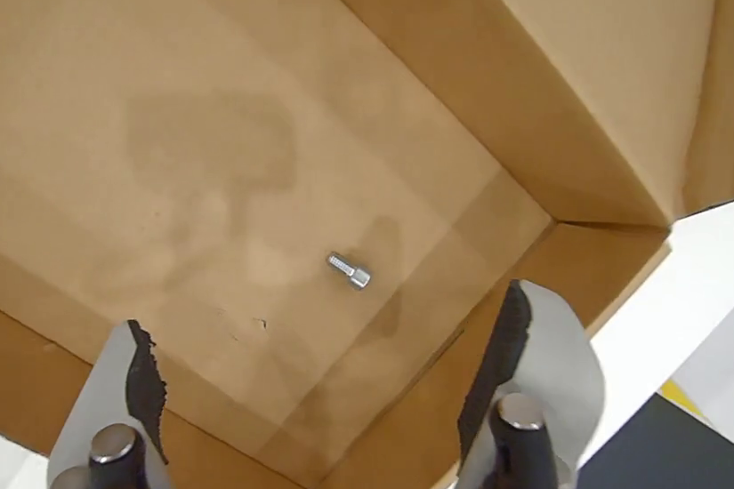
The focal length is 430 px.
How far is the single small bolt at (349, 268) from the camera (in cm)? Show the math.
Real size: about 2.3 cm
Edge pixels: (331, 253), (367, 284)
Apparent size = sqrt((367 - 331)^2 + (284 - 253)^2) = 48 px
Distance from the camera = focal length * real size / apparent size = 430 * 2.3 / 48 = 20.6 cm
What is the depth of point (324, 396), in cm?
23.2
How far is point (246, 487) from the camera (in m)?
0.21
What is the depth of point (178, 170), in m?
0.19
